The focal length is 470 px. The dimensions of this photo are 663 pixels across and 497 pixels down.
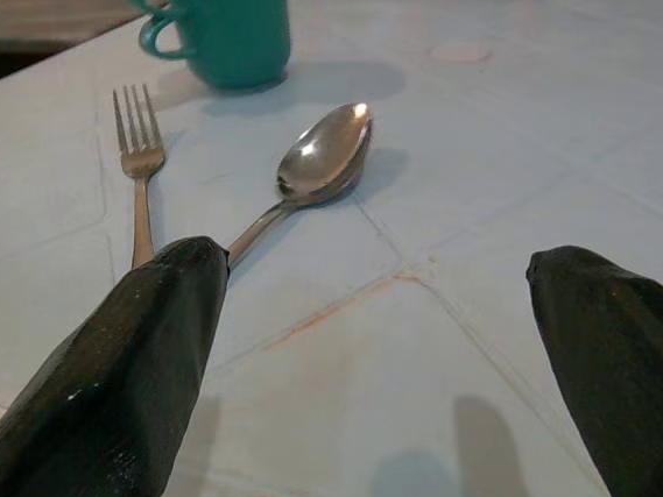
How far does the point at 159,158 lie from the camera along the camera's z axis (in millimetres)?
263

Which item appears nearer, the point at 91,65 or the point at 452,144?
the point at 452,144

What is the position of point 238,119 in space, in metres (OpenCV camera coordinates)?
(-0.063, -0.087, 0.313)

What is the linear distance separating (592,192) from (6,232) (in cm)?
28.3

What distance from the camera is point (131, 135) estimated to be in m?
0.284

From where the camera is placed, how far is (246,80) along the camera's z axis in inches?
12.64

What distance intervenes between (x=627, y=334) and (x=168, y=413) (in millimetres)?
70

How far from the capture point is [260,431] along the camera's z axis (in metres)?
0.142

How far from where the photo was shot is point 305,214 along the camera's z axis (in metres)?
0.222

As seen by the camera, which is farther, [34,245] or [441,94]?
[441,94]

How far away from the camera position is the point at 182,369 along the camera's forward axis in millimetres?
79

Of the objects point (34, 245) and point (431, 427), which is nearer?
point (431, 427)

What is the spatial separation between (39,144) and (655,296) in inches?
13.48

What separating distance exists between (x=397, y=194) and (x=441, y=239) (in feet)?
0.125

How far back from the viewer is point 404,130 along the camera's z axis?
283 millimetres

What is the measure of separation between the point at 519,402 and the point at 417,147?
0.161 m

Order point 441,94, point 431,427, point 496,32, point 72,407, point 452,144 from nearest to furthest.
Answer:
point 72,407
point 431,427
point 452,144
point 441,94
point 496,32

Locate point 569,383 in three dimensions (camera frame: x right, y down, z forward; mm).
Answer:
(44, 25, 87)

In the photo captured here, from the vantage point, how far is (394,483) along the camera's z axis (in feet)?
0.421

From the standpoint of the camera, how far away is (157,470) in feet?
0.235

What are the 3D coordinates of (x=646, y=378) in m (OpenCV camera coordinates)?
(0.043, 0.018, 0.066)

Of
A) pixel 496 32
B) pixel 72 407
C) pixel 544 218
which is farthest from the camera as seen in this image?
pixel 496 32

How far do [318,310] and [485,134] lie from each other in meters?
0.161
